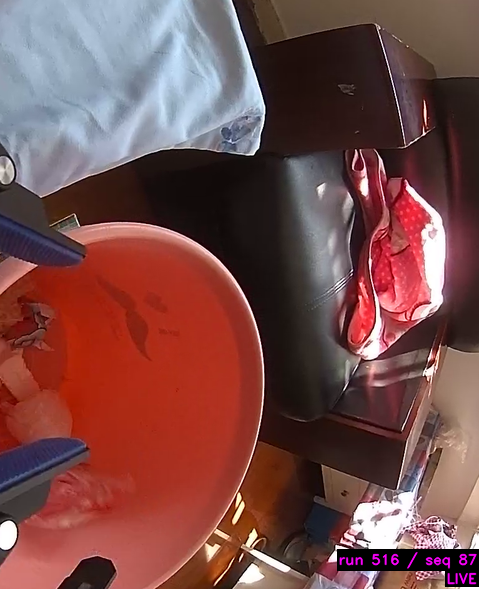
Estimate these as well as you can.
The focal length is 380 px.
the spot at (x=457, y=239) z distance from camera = 0.931 m
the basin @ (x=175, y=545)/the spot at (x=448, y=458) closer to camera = the basin @ (x=175, y=545)
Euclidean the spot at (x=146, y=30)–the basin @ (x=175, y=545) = 0.344 m
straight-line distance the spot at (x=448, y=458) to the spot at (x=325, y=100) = 1.754 m
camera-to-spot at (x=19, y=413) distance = 0.291 m
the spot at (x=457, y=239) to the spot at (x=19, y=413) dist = 1.058 m
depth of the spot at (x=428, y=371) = 0.841 m
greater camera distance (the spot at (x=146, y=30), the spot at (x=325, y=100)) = the spot at (x=325, y=100)
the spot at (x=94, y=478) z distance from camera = 0.264 m
